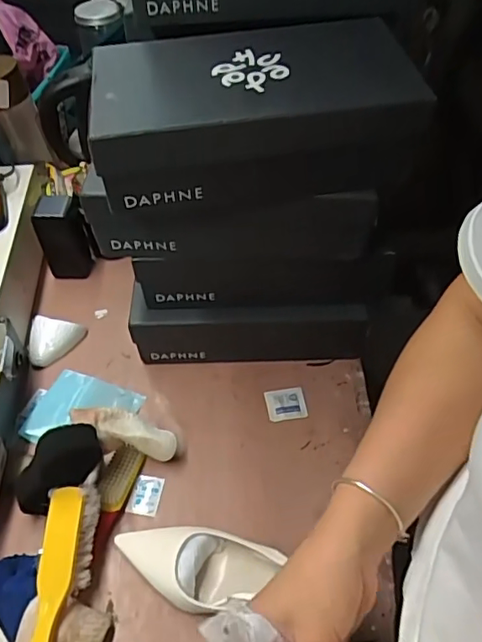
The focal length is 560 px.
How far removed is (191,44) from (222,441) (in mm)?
453

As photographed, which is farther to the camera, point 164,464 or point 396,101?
point 164,464

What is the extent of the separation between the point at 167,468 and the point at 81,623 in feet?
0.59

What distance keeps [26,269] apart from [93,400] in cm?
21.5

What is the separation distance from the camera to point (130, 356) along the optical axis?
77.4 centimetres

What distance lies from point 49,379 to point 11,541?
0.720 feet

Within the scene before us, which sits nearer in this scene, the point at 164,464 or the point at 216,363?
the point at 164,464

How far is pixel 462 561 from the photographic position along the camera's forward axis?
0.33m

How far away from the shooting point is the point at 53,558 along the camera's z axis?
1.866 feet

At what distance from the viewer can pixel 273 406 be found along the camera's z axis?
0.72 m

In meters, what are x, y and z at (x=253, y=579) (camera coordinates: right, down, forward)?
(0.012, 0.260, 0.575)

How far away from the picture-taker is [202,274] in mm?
652

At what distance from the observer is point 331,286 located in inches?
25.73

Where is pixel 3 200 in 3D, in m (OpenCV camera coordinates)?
(-0.342, -0.174, 0.792)

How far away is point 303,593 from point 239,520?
0.927ft

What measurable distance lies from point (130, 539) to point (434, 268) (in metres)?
0.91

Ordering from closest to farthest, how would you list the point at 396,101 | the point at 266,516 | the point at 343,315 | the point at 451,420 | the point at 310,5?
the point at 451,420
the point at 396,101
the point at 310,5
the point at 266,516
the point at 343,315

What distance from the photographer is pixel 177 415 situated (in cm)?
72.0

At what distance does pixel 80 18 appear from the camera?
3.427 ft

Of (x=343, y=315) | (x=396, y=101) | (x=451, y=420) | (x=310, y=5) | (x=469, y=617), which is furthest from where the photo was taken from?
(x=343, y=315)

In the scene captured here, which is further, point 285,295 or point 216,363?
point 216,363

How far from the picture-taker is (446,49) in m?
0.82

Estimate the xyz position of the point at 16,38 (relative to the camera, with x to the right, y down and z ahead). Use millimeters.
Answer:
(-396, -498, 957)
